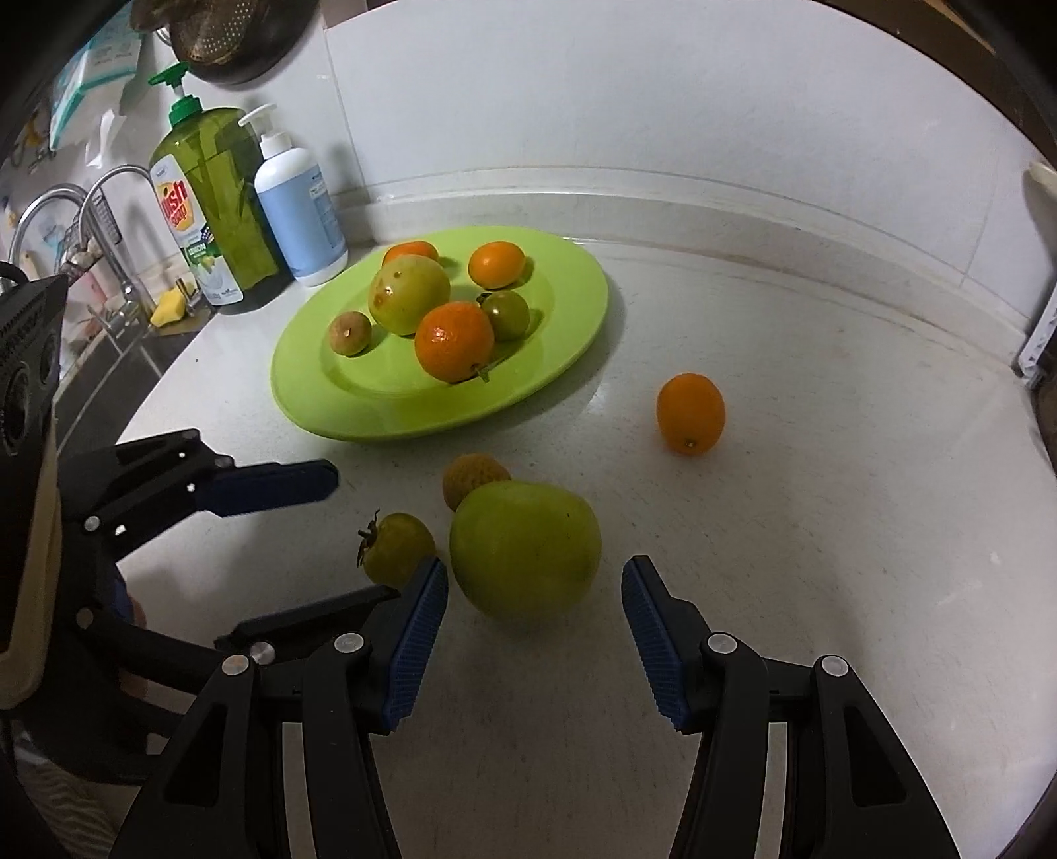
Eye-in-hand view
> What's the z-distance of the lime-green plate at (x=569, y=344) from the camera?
19.6 cm
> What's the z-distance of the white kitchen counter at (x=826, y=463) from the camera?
16.4 cm
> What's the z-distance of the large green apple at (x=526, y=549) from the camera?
10.9 cm
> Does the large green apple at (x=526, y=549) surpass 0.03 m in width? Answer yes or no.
Yes
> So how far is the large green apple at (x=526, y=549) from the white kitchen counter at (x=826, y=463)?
15.8 cm
